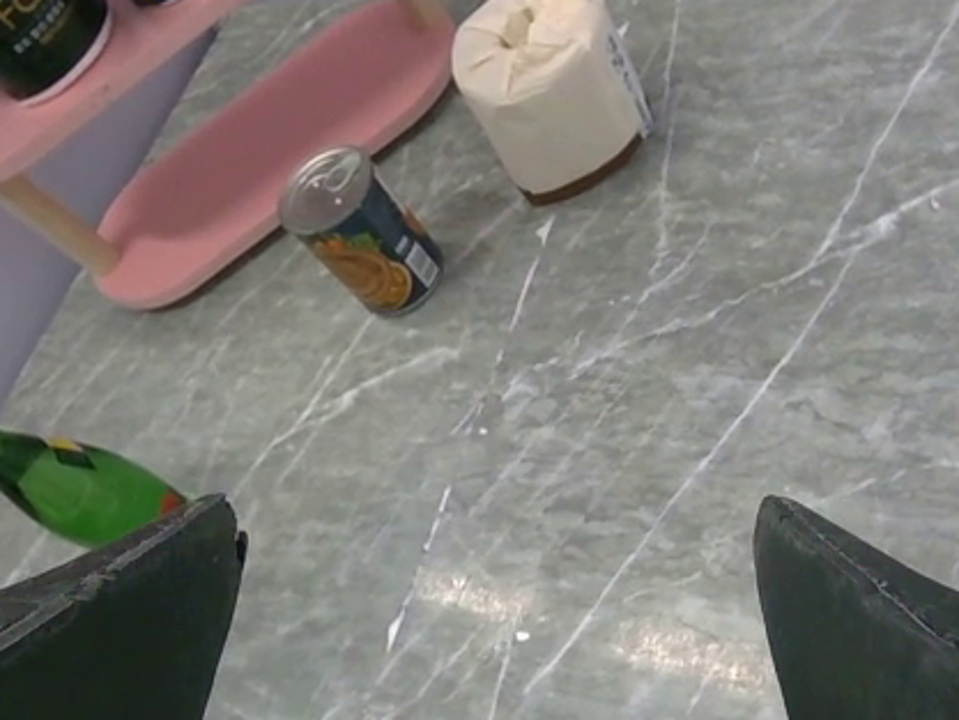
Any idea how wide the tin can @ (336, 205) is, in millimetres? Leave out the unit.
63
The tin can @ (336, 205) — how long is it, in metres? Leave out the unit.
0.12
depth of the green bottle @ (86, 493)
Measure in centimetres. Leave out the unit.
59
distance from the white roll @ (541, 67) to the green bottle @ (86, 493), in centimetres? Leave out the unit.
41
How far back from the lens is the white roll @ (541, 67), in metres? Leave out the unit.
0.57
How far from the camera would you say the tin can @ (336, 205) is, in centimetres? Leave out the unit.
60
